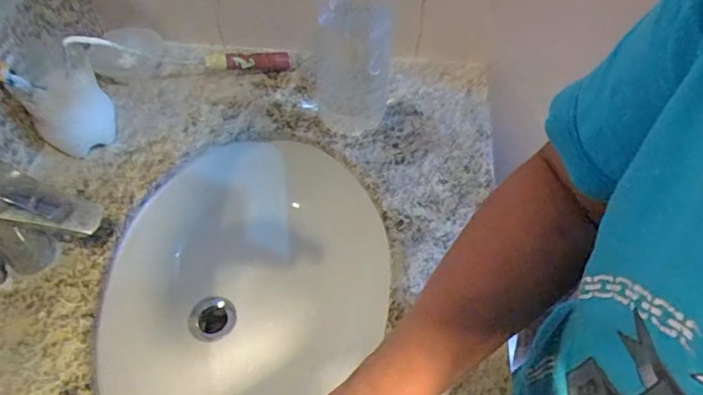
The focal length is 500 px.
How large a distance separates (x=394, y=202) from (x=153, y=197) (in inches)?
11.96

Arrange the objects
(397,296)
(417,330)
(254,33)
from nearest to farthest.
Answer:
(417,330) < (397,296) < (254,33)

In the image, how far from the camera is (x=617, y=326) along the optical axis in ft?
0.858

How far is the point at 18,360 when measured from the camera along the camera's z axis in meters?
0.504

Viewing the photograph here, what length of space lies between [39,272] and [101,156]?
17.0 cm

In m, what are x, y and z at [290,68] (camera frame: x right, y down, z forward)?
(-0.090, -0.190, 0.740)

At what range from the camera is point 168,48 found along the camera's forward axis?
0.767m

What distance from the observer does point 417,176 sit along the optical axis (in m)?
0.644

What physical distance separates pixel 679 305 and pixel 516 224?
14.1cm

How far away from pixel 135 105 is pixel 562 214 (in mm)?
585

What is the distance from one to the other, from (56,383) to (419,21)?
2.042 ft

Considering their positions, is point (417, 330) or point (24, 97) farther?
point (24, 97)

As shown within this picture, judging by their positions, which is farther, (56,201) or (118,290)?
(118,290)

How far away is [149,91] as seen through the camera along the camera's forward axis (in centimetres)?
71.7

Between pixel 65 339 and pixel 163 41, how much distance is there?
456mm

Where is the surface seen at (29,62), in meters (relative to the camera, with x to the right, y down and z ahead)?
(-0.379, -0.158, 0.591)

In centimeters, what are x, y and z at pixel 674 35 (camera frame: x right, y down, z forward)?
(16.1, -8.1, 25.1)

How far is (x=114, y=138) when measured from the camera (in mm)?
661

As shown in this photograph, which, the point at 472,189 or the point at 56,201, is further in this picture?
the point at 472,189

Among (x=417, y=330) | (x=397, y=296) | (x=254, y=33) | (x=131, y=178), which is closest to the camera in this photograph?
(x=417, y=330)

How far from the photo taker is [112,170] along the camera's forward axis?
2.088 feet

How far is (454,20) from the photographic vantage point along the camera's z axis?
75.9 cm

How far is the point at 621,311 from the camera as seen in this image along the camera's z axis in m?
0.258
